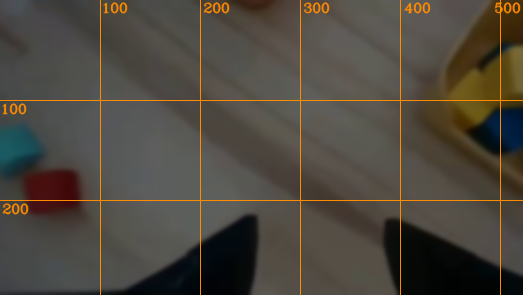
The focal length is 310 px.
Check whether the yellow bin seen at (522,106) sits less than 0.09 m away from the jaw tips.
nope
